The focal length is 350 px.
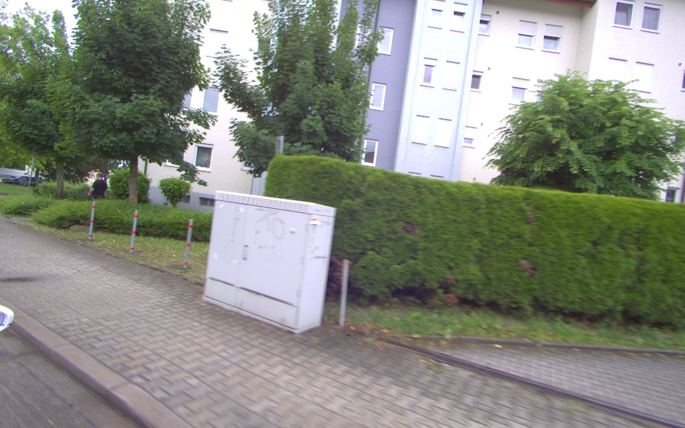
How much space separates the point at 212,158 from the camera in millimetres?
17954

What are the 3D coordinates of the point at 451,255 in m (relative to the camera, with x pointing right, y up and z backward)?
(1.48, -0.42, -4.87)

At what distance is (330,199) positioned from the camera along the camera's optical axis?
4.74 metres

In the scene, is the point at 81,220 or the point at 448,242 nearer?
the point at 448,242

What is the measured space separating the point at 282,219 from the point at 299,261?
0.56 metres

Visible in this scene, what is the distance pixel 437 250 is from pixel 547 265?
1.62 meters

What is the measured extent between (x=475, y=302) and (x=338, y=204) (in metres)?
2.74

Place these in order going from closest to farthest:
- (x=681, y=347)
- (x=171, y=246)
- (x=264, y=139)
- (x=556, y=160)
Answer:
1. (x=681, y=347)
2. (x=171, y=246)
3. (x=264, y=139)
4. (x=556, y=160)

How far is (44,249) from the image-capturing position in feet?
23.9

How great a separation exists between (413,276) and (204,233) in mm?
7523

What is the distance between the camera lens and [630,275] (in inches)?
202

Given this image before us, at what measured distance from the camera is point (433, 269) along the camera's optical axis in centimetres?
488

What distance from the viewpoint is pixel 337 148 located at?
35.6ft

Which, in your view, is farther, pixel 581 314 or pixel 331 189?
pixel 581 314

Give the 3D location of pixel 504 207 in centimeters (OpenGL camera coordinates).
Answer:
(229, 22, -503)

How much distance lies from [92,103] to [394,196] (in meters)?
9.66

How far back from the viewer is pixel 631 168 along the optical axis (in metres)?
11.7

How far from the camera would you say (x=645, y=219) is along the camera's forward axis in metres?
5.14

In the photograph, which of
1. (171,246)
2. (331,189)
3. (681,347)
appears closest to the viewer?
(331,189)

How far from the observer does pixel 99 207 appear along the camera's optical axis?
10473mm

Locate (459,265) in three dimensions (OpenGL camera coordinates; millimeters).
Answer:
(1621, -562, -4939)

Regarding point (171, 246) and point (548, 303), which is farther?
point (171, 246)

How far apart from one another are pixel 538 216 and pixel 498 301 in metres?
1.31
